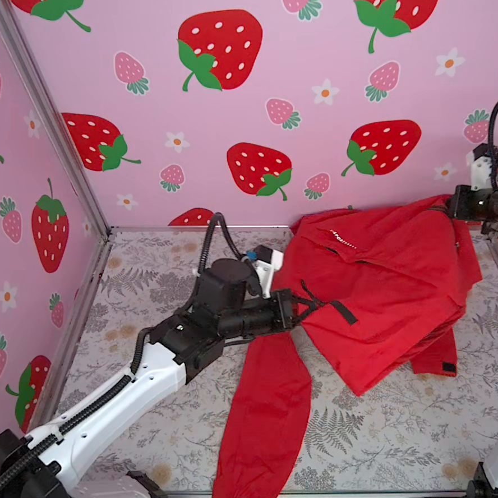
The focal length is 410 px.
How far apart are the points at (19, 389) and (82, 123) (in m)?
0.63
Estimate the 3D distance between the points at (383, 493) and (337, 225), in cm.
61.3
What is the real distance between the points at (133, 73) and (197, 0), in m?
0.21
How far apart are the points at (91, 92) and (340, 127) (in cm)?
59.5
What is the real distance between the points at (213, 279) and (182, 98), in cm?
58.6
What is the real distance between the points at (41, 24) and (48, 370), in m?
0.76
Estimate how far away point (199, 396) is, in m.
0.91
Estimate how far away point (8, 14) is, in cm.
79.4
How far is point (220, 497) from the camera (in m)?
0.77
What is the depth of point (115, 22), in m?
0.83
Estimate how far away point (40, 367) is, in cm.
94.2
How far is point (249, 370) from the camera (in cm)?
90.1
